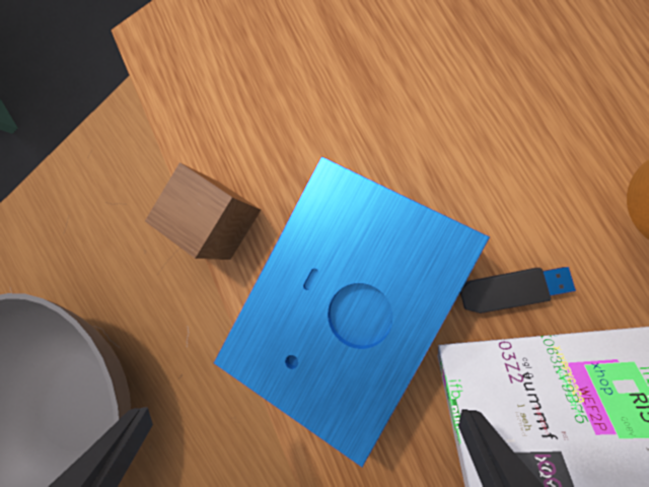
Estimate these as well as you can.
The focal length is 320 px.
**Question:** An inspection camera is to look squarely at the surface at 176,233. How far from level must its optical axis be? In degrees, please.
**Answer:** 90

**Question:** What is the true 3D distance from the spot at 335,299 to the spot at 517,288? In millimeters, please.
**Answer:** 90

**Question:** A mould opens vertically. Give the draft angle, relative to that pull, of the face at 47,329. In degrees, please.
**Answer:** 50

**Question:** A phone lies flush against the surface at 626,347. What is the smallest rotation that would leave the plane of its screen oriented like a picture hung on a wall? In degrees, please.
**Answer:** 58

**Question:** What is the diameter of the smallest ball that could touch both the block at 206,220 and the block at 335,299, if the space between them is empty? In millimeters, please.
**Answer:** 31

